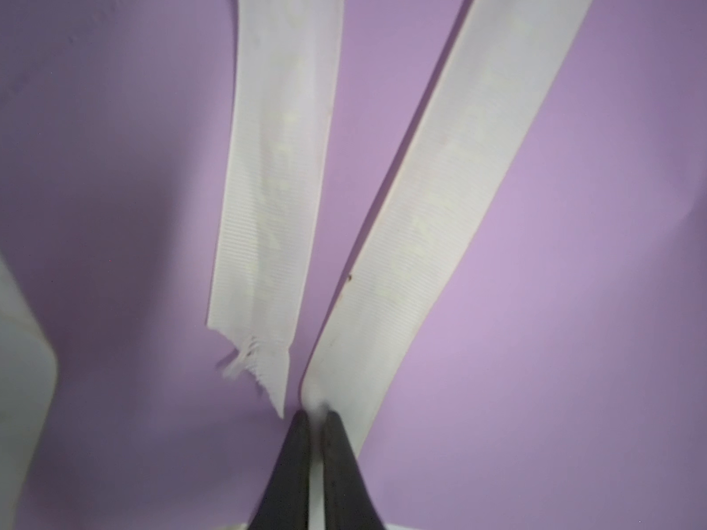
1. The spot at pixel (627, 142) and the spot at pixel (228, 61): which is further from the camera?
the spot at pixel (627, 142)
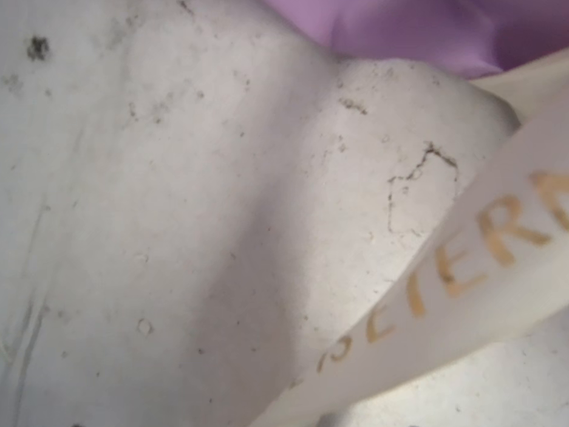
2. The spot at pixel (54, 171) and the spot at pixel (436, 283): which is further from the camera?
the spot at pixel (54, 171)
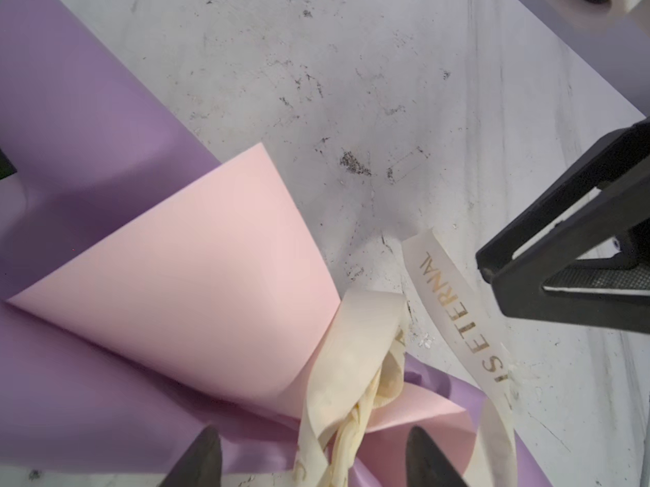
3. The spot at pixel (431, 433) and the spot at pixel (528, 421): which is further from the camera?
the spot at pixel (528, 421)
